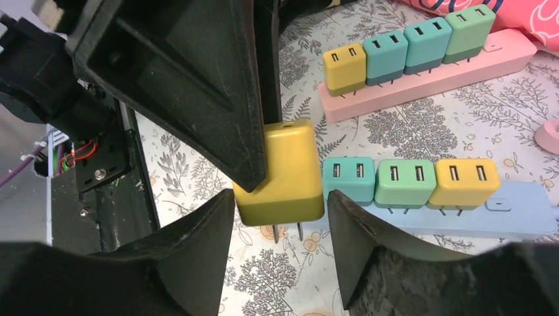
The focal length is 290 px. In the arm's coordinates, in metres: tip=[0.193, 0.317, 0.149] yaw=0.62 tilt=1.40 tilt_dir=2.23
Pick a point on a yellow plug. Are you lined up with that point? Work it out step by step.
Yellow plug: pixel (286, 200)
Spot straight below the gripper: (280, 196)
Gap right in the image ≈ 0.006 m
Gap up in the image ≈ -0.009 m
Image right, in the arm's axes = (cos(yaw), sin(yaw)) = (cos(0.62), sin(0.62)) = (0.814, 0.581)
Image up, in the arm's axes = (-sin(yaw), cos(yaw)) = (-0.581, 0.814)
Move = gap right × image right + gap up × image up = 0.006 × (0.814, 0.581) + (-0.009) × (-0.581, 0.814) = (0.010, -0.004) m
Target = tip + move = (0.193, 0.317) + (0.010, -0.004) = (0.203, 0.313) m
Length of the move = √(0.010² + (-0.004)²) = 0.011 m
Lined up (within 0.02 m)? 0.011 < 0.02, so yes
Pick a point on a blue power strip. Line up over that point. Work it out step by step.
Blue power strip: pixel (523, 223)
Spot straight below the gripper: (280, 196)
Gap right in the image ≈ 0.169 m
Gap up in the image ≈ 0.010 m (measured in the arm's xy plane; from this camera angle, the point appears below the landing spot)
Image right, in the arm's axes = (cos(yaw), sin(yaw)) = (cos(0.62), sin(0.62)) = (0.814, 0.581)
Image up, in the arm's axes = (-sin(yaw), cos(yaw)) = (-0.581, 0.814)
Move = gap right × image right + gap up × image up = 0.169 × (0.814, 0.581) + 0.010 × (-0.581, 0.814) = (0.132, 0.106) m
Target = tip + move = (0.193, 0.317) + (0.132, 0.106) = (0.325, 0.423) m
Length of the move = √(0.132² + 0.106²) = 0.169 m
Lined up to begin with (within 0.02 m)? 0.169 ≥ 0.02, so no
